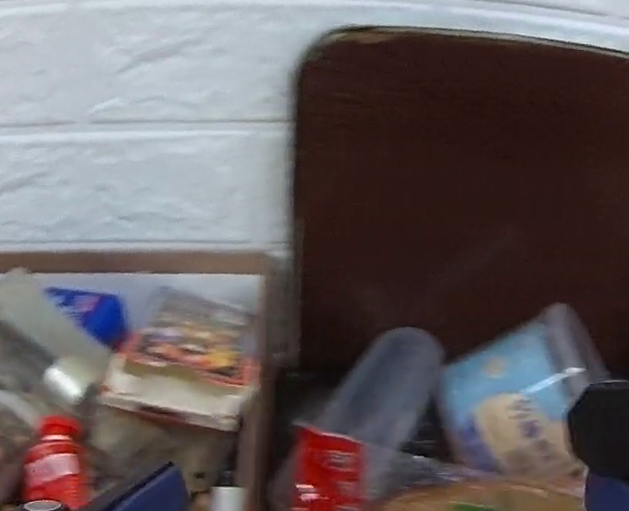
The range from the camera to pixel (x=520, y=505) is 31.0 cm.
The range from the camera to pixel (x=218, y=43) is 35.6 cm.
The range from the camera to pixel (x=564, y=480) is 33.7 cm.
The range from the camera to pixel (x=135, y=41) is 35.4 cm.
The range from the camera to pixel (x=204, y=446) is 28.4 cm.
